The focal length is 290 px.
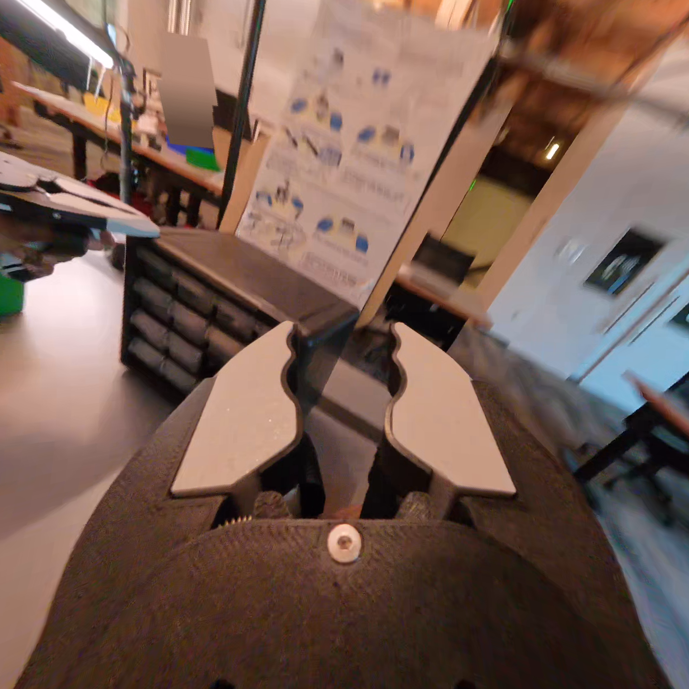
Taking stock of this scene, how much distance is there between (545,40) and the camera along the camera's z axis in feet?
11.689

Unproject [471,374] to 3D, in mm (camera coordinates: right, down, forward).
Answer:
(1291, 309, 2941)

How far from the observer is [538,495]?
0.202 feet

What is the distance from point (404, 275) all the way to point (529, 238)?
11.483ft

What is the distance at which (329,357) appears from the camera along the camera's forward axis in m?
0.396

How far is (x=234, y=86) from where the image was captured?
4343 millimetres

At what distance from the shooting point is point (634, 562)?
5.278 feet

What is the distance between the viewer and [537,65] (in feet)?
10.232

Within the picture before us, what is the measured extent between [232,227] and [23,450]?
0.430 metres

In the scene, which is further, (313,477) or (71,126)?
(71,126)

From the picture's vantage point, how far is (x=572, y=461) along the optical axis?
2276mm

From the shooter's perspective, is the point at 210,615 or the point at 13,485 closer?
the point at 210,615

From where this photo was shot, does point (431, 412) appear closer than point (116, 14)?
Yes

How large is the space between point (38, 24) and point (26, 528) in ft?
2.797

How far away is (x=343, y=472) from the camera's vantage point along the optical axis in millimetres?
442

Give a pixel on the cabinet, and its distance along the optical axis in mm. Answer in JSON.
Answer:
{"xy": [223, 298], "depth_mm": 317}

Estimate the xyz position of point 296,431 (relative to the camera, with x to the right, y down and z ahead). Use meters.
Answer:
(-0.013, 0.023, 0.075)

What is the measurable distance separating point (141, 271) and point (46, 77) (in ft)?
21.490
